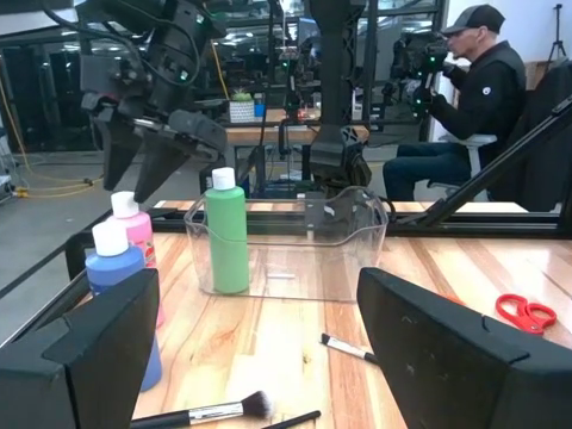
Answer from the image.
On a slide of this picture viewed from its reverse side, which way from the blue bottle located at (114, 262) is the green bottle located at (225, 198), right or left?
left
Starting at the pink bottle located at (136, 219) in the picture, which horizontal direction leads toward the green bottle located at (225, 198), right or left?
right
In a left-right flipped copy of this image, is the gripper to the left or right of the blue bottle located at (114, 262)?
left
